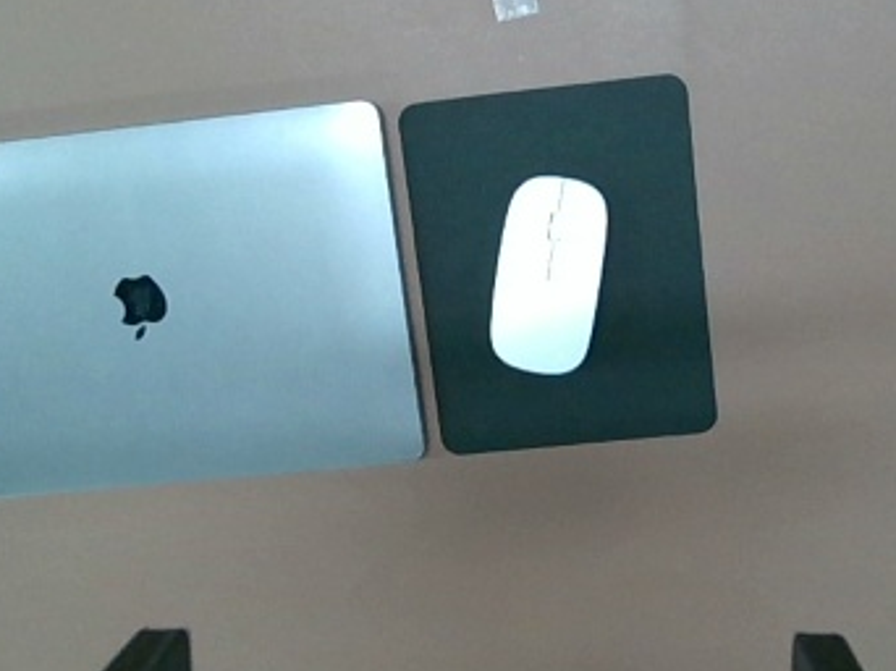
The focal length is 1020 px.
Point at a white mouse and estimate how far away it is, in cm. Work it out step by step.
Location: (546, 287)
Opposite edges: (533, 373), (563, 179)
Apparent span = sqrt((563 - 533)^2 + (373 - 179)^2) = 196 px
True span: about 11.3 cm
Distance from the camera = focal length * true span / apparent span = 1020 * 11.3 / 196 = 58.8 cm
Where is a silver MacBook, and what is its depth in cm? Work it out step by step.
Location: (163, 302)
Opposite edges: (127, 128), (168, 479)
Apparent span = sqrt((168 - 127)^2 + (479 - 128)^2) = 353 px
True span: about 21.0 cm
Distance from the camera = focal length * true span / apparent span = 1020 * 21.0 / 353 = 60.7 cm
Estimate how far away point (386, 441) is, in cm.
60.0
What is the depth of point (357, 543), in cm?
61.8
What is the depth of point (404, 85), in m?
0.572
